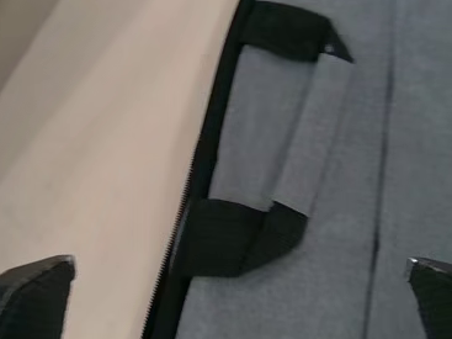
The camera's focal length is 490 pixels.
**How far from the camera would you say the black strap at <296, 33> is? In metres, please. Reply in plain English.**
Estimated at 0.236 metres.

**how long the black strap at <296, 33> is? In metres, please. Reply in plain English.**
Roughly 0.053 metres at its longest.

